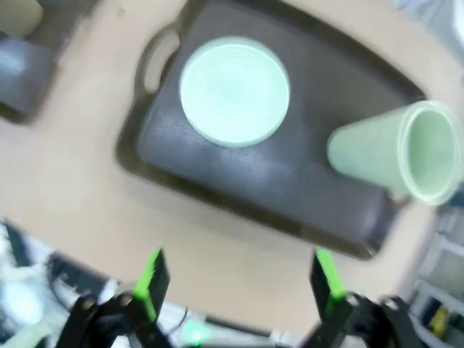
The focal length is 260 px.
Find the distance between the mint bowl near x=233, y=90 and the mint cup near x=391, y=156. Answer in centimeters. They're about 18.2 cm apart.
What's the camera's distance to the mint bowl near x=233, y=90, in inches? Close to 11.3 in.
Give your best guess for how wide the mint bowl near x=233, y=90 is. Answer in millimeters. Probably around 119 mm.
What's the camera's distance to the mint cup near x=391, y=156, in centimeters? 18.7 cm from the camera.
